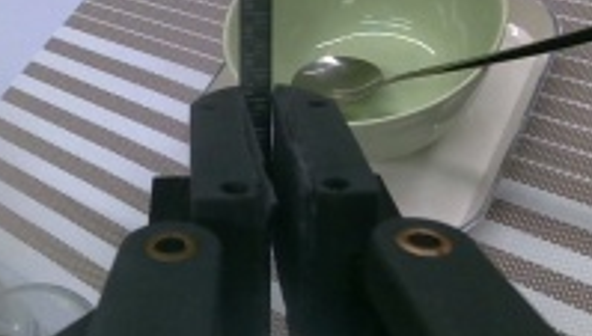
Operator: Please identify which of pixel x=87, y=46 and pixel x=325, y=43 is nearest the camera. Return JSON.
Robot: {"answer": "pixel x=325, y=43"}
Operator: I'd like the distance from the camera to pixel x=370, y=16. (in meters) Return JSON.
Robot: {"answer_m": 0.339}
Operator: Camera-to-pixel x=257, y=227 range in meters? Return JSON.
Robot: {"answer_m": 0.081}
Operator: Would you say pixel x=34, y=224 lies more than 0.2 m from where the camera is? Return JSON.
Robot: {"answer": true}
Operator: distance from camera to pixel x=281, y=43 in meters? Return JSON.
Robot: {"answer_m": 0.330}
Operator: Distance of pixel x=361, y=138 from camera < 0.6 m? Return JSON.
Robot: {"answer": true}
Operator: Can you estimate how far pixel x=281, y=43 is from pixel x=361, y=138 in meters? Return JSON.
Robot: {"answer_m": 0.090}
